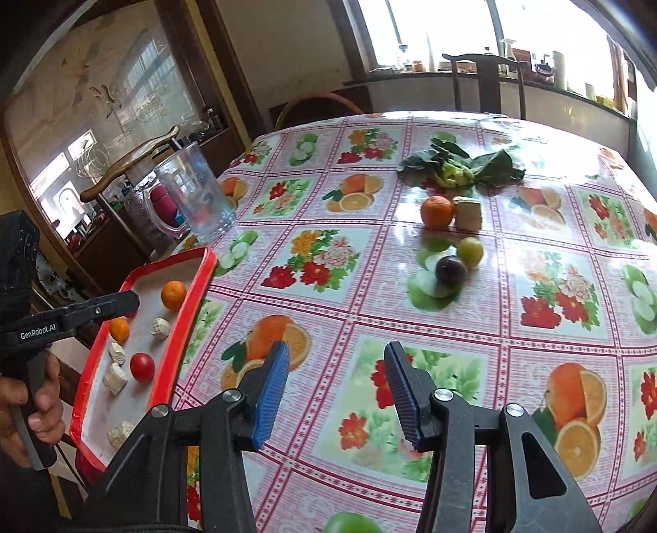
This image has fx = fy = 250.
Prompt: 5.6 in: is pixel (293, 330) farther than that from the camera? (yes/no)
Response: Yes

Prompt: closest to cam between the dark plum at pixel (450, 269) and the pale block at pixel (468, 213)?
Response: The dark plum

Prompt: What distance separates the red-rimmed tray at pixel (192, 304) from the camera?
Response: ~9.6 in

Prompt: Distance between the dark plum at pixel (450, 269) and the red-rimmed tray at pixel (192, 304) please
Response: ~10.1 in

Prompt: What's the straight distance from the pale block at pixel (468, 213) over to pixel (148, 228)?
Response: ~33.2 in

